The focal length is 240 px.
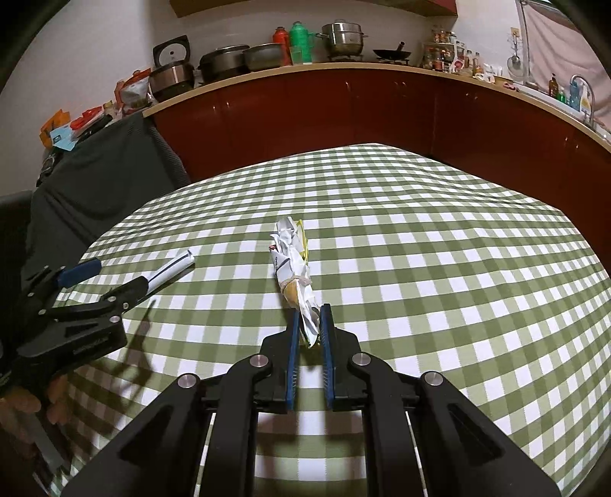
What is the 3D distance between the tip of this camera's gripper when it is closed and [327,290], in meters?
0.04

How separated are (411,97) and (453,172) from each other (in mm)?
1304

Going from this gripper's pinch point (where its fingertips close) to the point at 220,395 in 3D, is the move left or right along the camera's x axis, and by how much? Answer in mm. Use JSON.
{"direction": "left", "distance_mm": 27}

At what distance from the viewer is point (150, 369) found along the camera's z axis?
0.13m

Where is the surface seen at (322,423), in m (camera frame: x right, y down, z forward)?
(0.008, 0.091, 0.106)

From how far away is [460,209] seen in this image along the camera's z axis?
0.731 ft

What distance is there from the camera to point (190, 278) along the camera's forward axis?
194mm

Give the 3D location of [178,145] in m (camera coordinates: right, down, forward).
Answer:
(-0.668, -0.571, 0.970)

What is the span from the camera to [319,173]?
344mm

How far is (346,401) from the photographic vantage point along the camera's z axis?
0.06 m

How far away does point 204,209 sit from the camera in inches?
12.09

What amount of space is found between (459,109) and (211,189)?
160.2 cm

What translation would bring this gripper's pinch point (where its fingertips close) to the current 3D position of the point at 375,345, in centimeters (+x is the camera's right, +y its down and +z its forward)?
(4.1, 1.8, 0.7)

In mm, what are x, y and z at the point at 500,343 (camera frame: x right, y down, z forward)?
(134, 60, 115)

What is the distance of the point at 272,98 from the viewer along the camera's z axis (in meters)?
0.99

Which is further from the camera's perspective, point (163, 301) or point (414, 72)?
point (414, 72)

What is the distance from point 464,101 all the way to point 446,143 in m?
0.38

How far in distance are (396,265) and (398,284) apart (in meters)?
0.02

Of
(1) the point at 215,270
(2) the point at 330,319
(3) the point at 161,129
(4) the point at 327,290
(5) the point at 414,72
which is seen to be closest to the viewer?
(2) the point at 330,319

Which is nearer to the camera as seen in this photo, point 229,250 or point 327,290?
point 327,290

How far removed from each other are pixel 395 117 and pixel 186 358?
159.8cm

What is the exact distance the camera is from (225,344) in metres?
0.15

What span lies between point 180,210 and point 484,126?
157.8 cm

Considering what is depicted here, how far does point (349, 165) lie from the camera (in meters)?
0.35

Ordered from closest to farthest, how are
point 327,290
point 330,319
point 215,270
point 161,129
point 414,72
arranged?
point 330,319, point 327,290, point 215,270, point 161,129, point 414,72

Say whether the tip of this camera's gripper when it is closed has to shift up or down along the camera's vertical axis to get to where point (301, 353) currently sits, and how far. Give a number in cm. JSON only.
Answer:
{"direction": "down", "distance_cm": 2.3}

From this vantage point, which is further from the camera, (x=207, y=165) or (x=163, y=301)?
(x=207, y=165)
